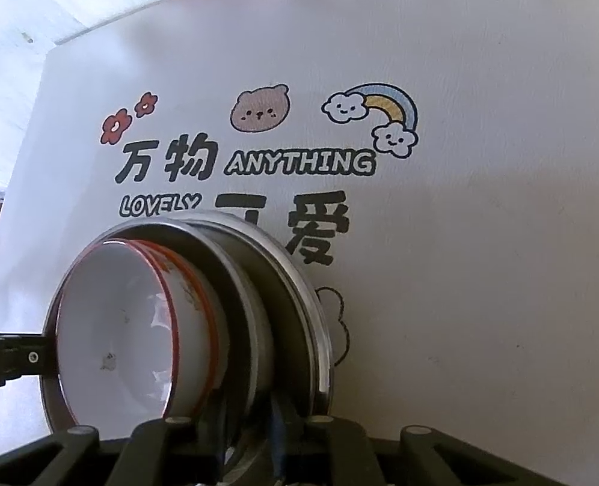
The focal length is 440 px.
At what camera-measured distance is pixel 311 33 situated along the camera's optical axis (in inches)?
10.42

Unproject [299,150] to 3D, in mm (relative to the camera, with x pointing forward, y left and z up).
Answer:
(244, -1, 51)

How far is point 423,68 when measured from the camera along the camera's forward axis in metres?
0.228

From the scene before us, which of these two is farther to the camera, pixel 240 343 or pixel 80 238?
pixel 80 238

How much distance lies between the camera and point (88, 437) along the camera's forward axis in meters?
0.076

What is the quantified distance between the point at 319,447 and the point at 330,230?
14.2cm

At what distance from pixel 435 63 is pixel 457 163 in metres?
0.063

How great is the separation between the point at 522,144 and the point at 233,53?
0.639 feet

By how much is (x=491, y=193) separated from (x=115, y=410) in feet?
0.624

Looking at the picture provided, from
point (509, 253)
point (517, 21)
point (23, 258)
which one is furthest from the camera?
point (23, 258)

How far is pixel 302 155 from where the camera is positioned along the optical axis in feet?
0.795

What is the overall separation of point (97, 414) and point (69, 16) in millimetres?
392

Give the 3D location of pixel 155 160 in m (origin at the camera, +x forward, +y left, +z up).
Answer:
(0.288, 0.096, 0.058)

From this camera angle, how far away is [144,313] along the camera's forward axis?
0.166m

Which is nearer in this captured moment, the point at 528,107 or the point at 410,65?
the point at 528,107

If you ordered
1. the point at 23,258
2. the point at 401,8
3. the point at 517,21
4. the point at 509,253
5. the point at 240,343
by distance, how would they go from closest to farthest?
the point at 240,343
the point at 509,253
the point at 517,21
the point at 401,8
the point at 23,258

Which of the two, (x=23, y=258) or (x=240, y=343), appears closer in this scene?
(x=240, y=343)

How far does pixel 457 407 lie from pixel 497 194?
0.322ft

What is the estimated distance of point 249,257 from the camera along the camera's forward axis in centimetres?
16.9

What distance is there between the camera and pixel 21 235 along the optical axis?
1.104 ft

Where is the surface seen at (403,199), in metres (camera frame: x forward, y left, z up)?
(0.213, -0.051, 0.022)

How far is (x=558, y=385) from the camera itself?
0.527 ft

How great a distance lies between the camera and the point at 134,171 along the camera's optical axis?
0.963 ft
